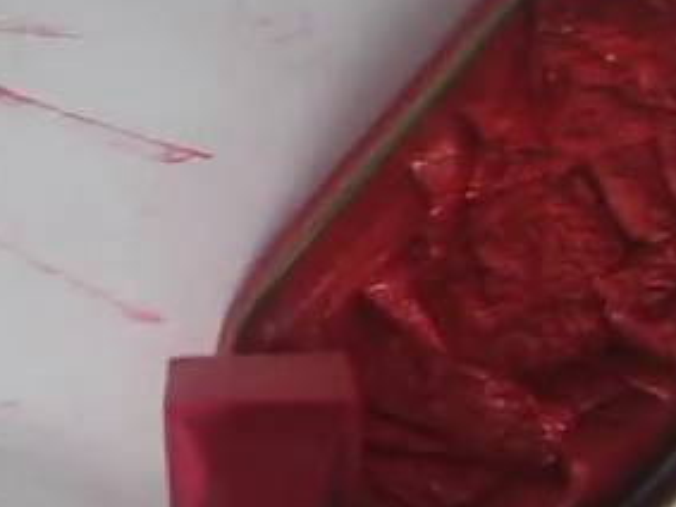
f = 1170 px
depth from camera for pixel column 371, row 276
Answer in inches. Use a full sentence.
The distance between the lens and pixel column 371, row 276 is 8.3 in.
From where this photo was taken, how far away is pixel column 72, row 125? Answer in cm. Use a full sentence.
Seen from the camera, pixel column 72, row 125 lies at a depth of 20.7 cm.
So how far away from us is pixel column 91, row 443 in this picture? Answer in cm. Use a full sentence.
Pixel column 91, row 443 lies at roughly 21.9 cm from the camera.
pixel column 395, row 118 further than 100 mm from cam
yes
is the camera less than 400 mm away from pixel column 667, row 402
yes
